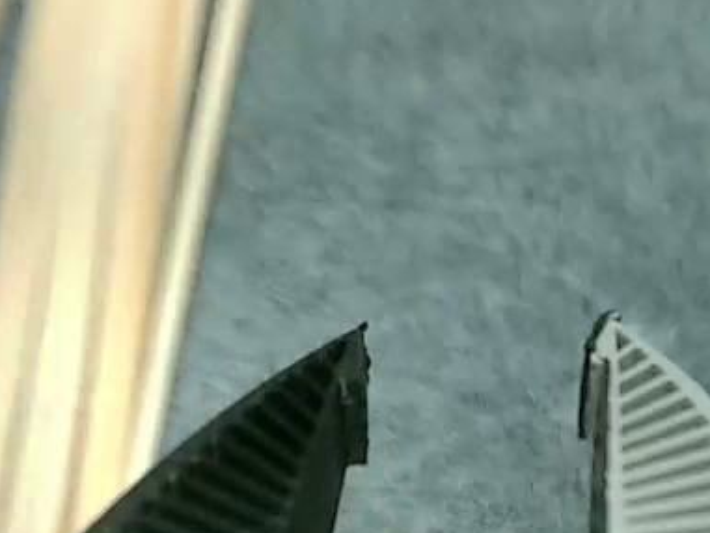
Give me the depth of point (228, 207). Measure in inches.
8.3in
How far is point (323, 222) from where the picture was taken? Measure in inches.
8.1in
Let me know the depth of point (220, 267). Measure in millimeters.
211mm
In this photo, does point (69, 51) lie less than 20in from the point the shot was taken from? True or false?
true
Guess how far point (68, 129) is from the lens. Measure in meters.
0.209m
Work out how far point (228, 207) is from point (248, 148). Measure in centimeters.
1.6cm
